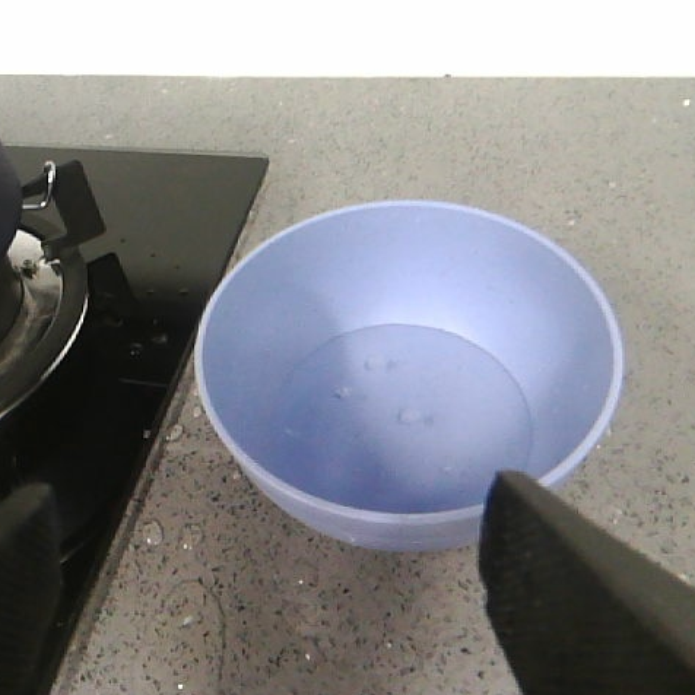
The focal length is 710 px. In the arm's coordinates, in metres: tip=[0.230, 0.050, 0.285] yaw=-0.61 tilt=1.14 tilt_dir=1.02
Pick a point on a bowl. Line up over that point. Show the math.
Bowl: pixel (402, 351)
Going straight down, the gripper lands: below the picture
Gap right in the picture ≈ 0.040 m
Gap up in the picture ≈ 0.165 m
Picture right, in the arm's axes = (cos(yaw), sin(yaw)) = (cos(-0.61), sin(-0.61)) = (0.820, -0.573)
Picture up, in the arm's axes = (-sin(yaw), cos(yaw)) = (0.573, 0.820)
Move = gap right × picture right + gap up × picture up = 0.040 × (0.820, -0.573) + 0.165 × (0.573, 0.820) = (0.127, 0.112) m
Target = tip + move = (0.230, 0.050) + (0.127, 0.112) = (0.357, 0.162) m
Distance to move = √(0.127² + 0.112²) = 0.169 m
Lined up to begin with (within 0.02 m)? 0.169 ≥ 0.02, so no
